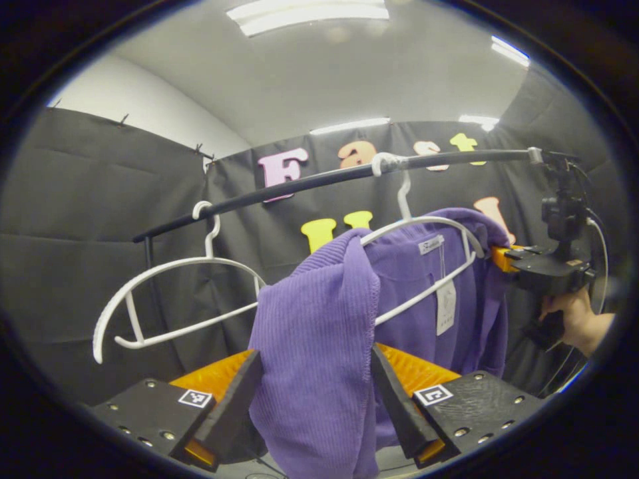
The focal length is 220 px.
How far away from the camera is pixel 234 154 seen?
45.00 inches

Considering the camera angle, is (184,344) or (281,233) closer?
(184,344)

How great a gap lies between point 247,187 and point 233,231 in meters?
0.282

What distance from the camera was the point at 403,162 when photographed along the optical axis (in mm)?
212

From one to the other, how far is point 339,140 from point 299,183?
100.0cm

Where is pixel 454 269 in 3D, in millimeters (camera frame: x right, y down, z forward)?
(171, 42, 228)

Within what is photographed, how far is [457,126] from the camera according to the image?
0.974 m

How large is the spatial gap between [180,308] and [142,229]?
403 millimetres

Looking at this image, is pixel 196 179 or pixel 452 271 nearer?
pixel 452 271

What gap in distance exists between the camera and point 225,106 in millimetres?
1695

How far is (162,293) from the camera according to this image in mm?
653

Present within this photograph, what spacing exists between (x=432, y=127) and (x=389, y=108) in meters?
1.696

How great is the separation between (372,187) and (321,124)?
2.108 m

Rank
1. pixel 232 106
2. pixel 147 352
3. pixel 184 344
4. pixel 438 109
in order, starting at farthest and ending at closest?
1. pixel 438 109
2. pixel 232 106
3. pixel 184 344
4. pixel 147 352

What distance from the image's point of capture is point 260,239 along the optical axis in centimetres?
97.3

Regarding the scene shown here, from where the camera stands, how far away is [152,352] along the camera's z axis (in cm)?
49.1

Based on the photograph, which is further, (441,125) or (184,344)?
(441,125)

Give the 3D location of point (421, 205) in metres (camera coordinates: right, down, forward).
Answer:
(0.474, -0.182, 0.903)

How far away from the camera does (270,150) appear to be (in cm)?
110.6

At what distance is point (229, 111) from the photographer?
5.937 ft

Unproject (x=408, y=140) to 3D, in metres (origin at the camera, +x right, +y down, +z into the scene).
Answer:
(0.505, -0.629, 1.004)

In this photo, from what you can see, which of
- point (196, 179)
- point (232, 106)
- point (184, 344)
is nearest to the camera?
point (184, 344)

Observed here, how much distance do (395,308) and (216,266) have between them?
0.921m
